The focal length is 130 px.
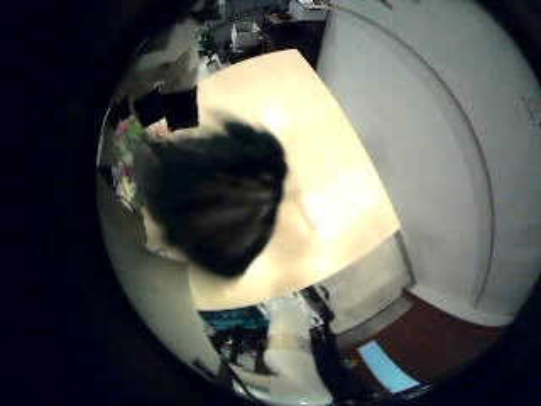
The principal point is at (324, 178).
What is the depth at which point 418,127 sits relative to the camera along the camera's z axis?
1.726ft

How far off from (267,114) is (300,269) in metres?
0.382

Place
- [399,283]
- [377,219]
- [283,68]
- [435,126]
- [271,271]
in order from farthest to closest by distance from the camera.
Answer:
[399,283] > [435,126] > [283,68] > [377,219] > [271,271]

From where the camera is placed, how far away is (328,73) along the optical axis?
0.968 metres

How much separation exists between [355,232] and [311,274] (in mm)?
140

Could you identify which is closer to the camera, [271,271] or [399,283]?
[271,271]

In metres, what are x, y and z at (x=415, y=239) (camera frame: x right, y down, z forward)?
(0.734, 0.492, 0.831)

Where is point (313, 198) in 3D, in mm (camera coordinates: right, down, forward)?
(-25, 44, 274)

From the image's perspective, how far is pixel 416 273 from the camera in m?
0.884

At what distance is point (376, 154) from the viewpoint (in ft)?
3.067

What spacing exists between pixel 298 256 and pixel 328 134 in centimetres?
29.4

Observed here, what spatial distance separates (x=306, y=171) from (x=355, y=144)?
14.7cm

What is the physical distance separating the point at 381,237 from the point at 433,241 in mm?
768

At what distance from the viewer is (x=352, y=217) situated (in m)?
0.283

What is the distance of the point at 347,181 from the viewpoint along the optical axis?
297 mm

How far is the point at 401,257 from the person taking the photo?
1.029 m

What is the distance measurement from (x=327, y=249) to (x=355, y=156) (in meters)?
0.232

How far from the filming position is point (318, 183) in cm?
28.3

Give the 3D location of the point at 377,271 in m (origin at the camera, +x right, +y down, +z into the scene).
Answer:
(0.497, 0.869, 0.966)

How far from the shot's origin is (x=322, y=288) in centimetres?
81.7

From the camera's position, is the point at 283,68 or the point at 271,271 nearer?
the point at 271,271

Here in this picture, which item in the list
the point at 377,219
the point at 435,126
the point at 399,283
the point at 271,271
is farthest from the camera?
the point at 399,283

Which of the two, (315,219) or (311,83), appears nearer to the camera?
(315,219)
